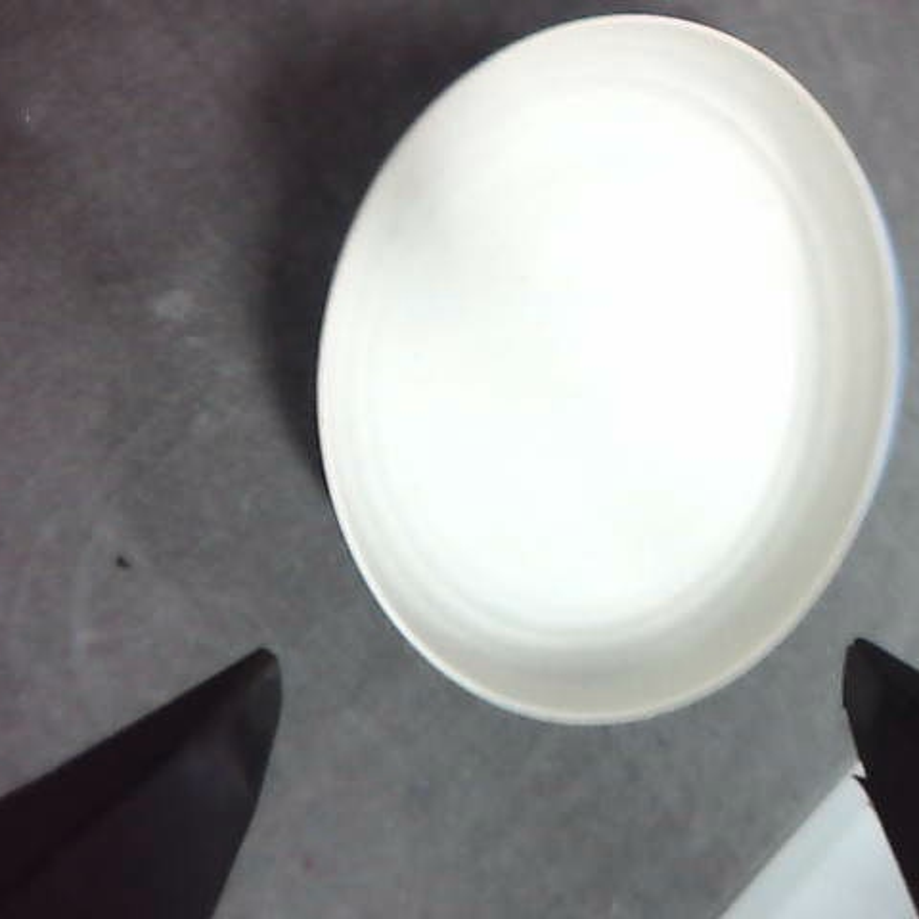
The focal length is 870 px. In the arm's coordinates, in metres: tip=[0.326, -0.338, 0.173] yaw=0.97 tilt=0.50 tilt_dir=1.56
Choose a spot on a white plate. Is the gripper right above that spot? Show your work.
White plate: pixel (609, 374)
Where the gripper would land: (371, 528)
Gap right in the image ≈ 0.079 m
Gap up in the image ≈ 0.043 m
Image right, in the arm's axes = (cos(yaw), sin(yaw)) = (cos(0.97), sin(0.97)) = (0.565, 0.825)
Image up, in the arm's axes = (-sin(yaw), cos(yaw)) = (-0.825, 0.565)
Move = gap right × image right + gap up × image up = 0.079 × (0.565, 0.825) + 0.043 × (-0.825, 0.565) = (0.009, 0.089) m
Goal = tip + move = (0.326, -0.338) + (0.009, 0.089) = (0.335, -0.249) m
Distance to move = √(0.009² + 0.089²) = 0.089 m
Lined up (within 0.02 m)? 0.089 ≥ 0.02, so no
